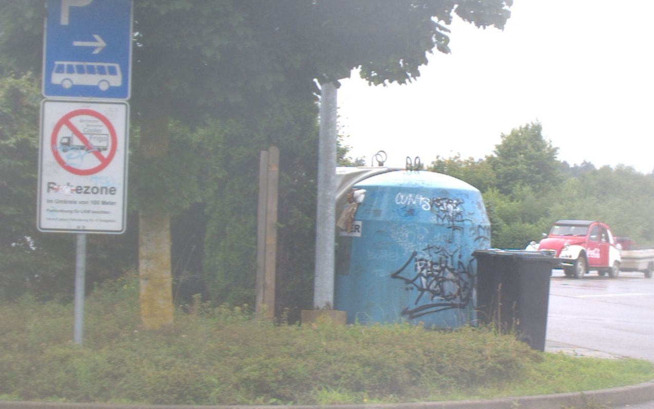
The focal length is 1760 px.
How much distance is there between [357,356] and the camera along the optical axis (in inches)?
474

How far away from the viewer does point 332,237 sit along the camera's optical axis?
16.7m

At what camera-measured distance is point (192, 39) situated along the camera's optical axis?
11.9 meters

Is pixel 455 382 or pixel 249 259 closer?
pixel 455 382

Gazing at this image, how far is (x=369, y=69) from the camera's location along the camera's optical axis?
538 inches

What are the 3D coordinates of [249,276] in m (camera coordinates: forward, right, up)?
(16.60, -0.73, -0.68)

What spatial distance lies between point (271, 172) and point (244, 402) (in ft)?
18.4

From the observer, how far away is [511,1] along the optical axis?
1221cm

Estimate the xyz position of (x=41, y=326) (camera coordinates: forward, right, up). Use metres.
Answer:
(13.44, -2.19, -0.93)

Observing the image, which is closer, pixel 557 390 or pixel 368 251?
pixel 557 390

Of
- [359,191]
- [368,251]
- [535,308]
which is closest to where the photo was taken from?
[535,308]

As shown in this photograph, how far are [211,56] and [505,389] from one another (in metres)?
3.13

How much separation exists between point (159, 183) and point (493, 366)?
2.70 metres

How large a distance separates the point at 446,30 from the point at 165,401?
10.9 ft

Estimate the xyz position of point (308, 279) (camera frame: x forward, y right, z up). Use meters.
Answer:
(16.94, -0.18, -0.72)

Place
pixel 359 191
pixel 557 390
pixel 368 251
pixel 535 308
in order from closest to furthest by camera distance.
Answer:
pixel 557 390
pixel 535 308
pixel 368 251
pixel 359 191

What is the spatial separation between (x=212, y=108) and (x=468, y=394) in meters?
3.00

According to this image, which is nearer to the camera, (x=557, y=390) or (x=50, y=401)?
(x=50, y=401)

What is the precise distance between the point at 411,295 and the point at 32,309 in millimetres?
3517

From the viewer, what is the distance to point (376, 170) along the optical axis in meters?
18.1

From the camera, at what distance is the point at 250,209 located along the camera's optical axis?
16687 mm

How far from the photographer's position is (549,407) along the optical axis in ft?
38.8

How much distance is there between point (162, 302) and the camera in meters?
13.0
